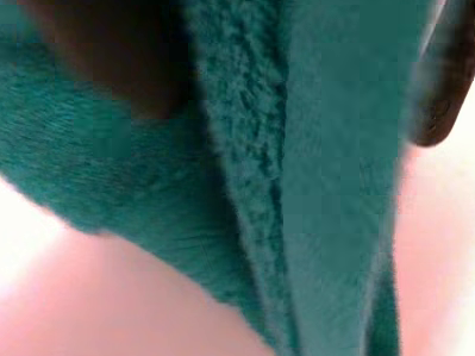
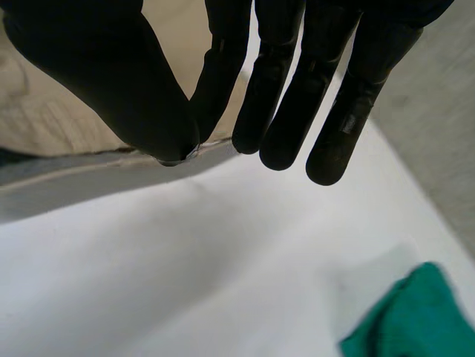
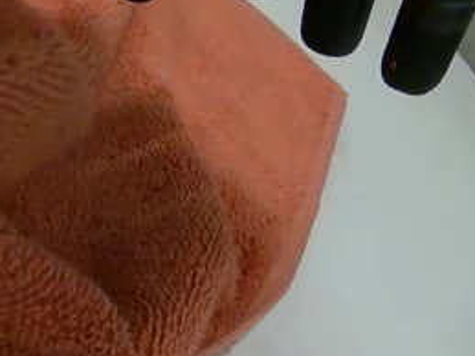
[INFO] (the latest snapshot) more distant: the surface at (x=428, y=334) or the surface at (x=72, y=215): The surface at (x=428, y=334).
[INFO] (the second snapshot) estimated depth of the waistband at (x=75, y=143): 26.8 cm.
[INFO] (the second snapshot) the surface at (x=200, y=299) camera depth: 25.7 cm.
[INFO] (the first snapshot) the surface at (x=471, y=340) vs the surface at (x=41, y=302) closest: The surface at (x=41, y=302).
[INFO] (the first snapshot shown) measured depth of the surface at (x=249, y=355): 15.6 cm.
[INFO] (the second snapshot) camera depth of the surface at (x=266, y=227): 33.7 cm.
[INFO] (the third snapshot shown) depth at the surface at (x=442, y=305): 32.1 cm.
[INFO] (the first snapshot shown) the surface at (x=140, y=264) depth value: 15.7 cm.
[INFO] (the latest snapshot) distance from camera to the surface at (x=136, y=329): 16.6 cm.
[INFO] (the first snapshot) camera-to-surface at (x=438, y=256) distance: 18.6 cm.
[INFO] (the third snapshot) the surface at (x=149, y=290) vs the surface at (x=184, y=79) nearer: The surface at (x=149, y=290).
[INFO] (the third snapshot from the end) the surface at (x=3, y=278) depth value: 14.8 cm.
